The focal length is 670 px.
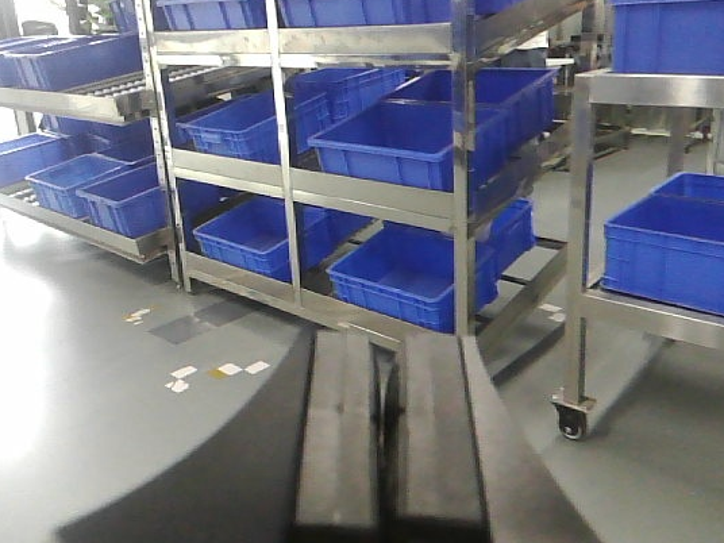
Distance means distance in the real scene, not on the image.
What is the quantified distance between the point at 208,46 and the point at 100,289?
3.667 ft

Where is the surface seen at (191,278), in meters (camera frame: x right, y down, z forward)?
(-0.633, 0.027, 2.485)

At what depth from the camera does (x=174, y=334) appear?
2193mm

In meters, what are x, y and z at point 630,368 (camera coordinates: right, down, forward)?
(0.737, 0.264, 1.856)

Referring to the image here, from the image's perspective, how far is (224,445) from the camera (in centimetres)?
8.2

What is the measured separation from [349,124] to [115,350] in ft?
3.32

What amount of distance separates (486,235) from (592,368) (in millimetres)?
464

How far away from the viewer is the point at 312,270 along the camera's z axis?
6.935 ft

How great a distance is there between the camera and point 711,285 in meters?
1.35

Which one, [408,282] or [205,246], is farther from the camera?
[205,246]

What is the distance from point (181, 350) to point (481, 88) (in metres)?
1.24

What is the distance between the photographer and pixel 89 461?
62.55 inches

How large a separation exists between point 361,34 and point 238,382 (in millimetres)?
998

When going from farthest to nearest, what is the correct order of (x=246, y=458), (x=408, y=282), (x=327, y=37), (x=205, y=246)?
1. (x=205, y=246)
2. (x=408, y=282)
3. (x=327, y=37)
4. (x=246, y=458)

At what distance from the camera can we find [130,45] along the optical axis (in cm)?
276.0

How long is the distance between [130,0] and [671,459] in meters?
2.56

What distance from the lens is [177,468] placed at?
3.03 inches

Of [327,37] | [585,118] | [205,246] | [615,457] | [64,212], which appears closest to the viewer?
[585,118]

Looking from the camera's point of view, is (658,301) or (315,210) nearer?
(658,301)

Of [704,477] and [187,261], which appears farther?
[187,261]

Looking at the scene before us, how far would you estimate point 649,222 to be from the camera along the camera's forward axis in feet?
5.31

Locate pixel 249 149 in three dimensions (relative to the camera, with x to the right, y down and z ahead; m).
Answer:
(-0.345, -0.375, 2.027)

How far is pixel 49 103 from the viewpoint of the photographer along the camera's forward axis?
8.479 ft
